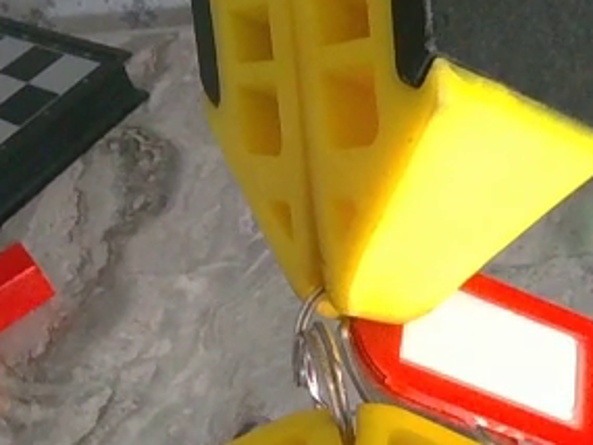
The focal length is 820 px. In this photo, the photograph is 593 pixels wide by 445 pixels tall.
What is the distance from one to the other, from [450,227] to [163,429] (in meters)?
0.36

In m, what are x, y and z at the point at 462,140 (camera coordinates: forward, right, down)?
(0.092, 0.019, -0.009)

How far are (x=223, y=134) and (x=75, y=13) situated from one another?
0.77 metres

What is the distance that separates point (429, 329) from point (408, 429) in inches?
1.29

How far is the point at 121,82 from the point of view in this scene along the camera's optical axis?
2.060ft

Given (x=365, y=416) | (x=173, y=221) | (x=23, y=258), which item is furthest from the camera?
(x=173, y=221)

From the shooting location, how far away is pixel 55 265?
537 millimetres

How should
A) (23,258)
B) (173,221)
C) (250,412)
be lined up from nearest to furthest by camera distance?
1. (250,412)
2. (23,258)
3. (173,221)

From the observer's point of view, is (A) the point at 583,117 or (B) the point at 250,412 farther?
(B) the point at 250,412

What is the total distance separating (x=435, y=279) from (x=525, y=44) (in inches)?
1.32

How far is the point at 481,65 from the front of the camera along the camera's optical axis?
0.09 m

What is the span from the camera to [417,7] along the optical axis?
0.09 m

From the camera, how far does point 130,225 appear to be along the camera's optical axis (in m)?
0.55

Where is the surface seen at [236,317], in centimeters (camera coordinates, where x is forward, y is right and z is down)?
(47.4, -3.4, 5.3)

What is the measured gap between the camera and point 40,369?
479 mm

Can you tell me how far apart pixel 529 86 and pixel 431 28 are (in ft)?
0.06

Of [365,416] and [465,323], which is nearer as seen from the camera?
[365,416]

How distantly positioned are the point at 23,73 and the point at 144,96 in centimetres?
9.3

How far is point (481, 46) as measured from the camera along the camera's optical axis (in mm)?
90

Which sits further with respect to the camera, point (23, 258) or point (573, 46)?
point (23, 258)

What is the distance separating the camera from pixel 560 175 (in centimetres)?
10.4

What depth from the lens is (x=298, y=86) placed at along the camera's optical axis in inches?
4.16

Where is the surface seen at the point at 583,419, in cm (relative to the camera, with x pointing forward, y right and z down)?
(11.6, 4.1, 2.8)
